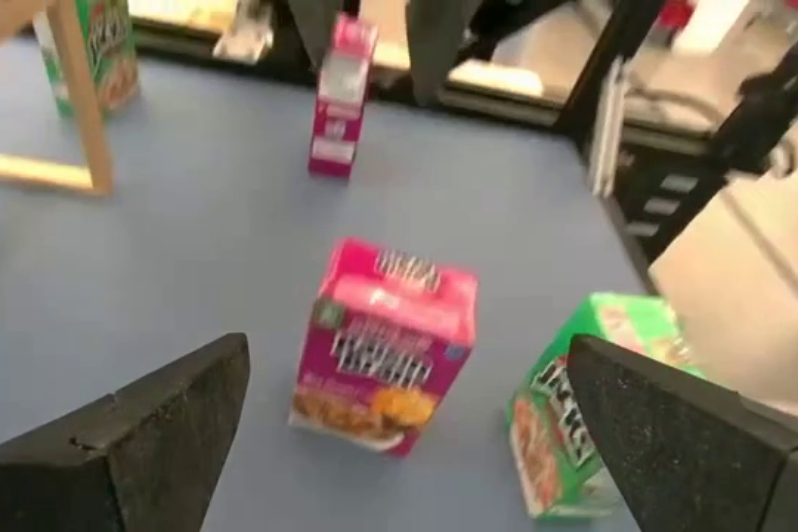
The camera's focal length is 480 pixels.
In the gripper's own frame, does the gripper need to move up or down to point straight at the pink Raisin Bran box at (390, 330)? down
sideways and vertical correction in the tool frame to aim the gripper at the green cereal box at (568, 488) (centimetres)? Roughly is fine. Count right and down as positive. (+9, +13)
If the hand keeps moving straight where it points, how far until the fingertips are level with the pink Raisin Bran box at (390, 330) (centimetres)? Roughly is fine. 9
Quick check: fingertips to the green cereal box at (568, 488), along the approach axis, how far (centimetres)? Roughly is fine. 9
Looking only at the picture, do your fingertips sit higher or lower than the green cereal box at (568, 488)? higher
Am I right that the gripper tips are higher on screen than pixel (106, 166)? no
